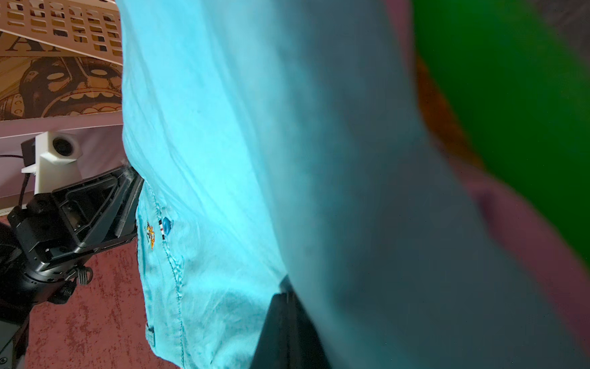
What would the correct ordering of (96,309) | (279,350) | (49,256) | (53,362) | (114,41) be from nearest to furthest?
(279,350)
(49,256)
(114,41)
(53,362)
(96,309)

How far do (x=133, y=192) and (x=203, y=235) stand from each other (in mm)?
153

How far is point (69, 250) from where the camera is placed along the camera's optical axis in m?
0.216

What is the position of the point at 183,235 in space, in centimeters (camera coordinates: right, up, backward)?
(-8.7, -3.7, -17.3)

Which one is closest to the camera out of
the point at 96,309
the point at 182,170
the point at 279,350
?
the point at 279,350

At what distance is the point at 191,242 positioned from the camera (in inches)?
6.34

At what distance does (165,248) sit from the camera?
8.03 inches

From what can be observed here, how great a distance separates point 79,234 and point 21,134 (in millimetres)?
140

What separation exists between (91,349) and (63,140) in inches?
28.32

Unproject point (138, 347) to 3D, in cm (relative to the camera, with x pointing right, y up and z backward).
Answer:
(-49.9, -48.3, -70.3)

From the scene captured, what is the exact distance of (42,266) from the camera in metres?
0.204

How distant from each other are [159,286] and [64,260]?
3.78 inches

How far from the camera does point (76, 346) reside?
63.8 centimetres

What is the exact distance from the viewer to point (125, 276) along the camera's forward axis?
77.4 cm

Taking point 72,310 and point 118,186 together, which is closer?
point 118,186

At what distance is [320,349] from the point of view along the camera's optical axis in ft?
0.223

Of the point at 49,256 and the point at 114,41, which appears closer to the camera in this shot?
the point at 49,256

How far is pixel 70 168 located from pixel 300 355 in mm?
343

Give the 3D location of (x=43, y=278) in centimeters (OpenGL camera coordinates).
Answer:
(-26.3, -9.2, -22.6)

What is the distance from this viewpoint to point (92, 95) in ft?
0.972

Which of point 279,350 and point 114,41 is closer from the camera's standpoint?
point 279,350

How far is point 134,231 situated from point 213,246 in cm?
18.7

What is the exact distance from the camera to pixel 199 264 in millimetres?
156
